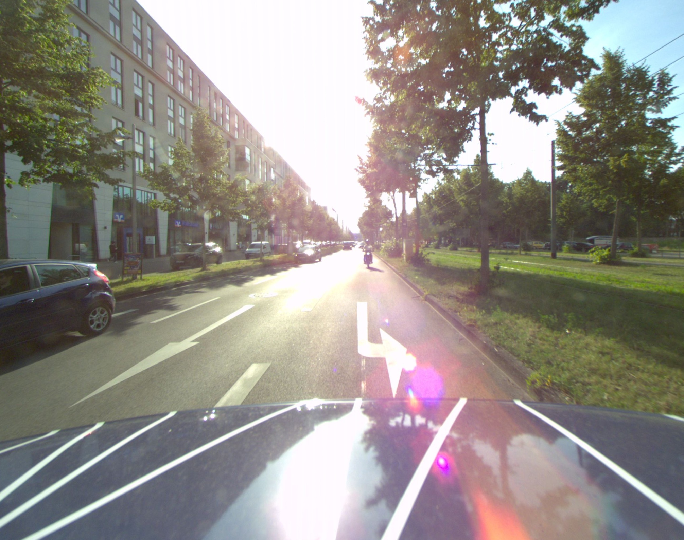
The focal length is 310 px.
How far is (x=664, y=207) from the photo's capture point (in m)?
23.7

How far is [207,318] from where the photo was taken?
7.68m

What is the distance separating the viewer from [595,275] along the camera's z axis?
12.8 m

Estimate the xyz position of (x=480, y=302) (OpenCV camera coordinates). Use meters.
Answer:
(3.68, 0.84, 8.05)

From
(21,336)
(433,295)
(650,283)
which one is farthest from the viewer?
(650,283)

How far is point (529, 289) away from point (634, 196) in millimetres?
28356

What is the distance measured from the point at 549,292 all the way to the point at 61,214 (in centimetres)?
3072

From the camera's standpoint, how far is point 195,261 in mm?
20312

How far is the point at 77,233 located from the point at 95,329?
82.1 feet

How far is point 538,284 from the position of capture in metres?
10.2

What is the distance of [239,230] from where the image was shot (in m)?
56.4

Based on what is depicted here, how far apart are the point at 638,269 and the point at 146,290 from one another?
21971mm

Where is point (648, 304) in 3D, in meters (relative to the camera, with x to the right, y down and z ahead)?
(7.23, 0.82, 6.94)

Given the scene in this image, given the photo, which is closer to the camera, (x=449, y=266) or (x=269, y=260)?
(x=449, y=266)

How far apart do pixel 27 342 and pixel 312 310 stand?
16.6ft

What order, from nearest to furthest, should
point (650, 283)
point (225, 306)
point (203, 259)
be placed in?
point (225, 306) → point (650, 283) → point (203, 259)

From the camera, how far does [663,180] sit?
22.2m

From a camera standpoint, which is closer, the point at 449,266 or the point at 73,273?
the point at 73,273

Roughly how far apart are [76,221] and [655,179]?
46.5 metres

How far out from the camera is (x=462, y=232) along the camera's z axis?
7076 cm

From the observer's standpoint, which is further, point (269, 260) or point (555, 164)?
point (269, 260)

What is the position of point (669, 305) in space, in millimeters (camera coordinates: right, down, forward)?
(7579, 819, 6782)

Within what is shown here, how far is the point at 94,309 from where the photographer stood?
5.96 meters
